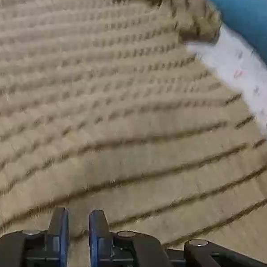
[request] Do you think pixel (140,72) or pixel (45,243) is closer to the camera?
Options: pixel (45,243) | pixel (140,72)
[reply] pixel (45,243)
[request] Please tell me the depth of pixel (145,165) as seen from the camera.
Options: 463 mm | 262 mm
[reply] 262 mm
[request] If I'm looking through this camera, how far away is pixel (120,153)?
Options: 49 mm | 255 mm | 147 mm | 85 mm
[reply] 255 mm
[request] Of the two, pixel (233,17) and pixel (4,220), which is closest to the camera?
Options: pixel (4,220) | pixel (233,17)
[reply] pixel (4,220)
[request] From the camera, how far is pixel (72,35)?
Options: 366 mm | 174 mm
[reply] 366 mm
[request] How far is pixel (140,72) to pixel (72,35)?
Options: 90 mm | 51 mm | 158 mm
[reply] 90 mm
